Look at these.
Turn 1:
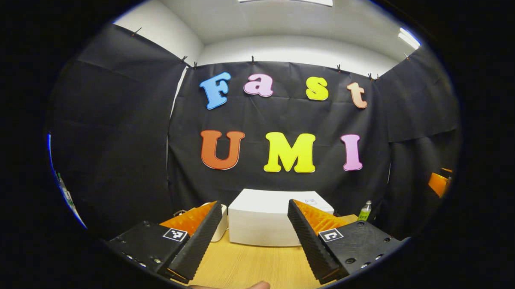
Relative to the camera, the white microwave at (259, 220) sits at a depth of 15.8 in.
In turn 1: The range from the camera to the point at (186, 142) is 33.9 in.
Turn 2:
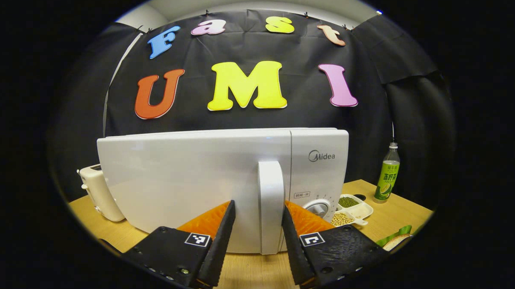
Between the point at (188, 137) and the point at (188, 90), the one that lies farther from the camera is the point at (188, 90).
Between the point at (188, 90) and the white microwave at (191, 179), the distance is 22.7 in.
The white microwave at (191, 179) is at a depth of 4.7 in.
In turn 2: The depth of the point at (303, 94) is 21.5 in.
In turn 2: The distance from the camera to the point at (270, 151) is 4.8 in.
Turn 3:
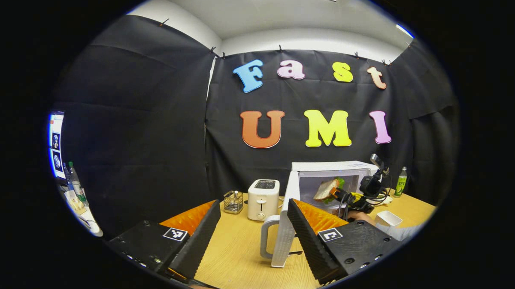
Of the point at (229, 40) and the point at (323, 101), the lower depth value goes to the point at (323, 101).
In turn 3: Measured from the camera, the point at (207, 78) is 35.3 in away.
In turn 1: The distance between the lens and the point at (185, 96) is 35.8 in.
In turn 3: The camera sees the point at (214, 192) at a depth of 37.0 in.
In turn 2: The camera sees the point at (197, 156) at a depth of 4.7 in.
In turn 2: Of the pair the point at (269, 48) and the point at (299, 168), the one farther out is the point at (269, 48).
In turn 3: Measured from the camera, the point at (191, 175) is 31.7 in away.
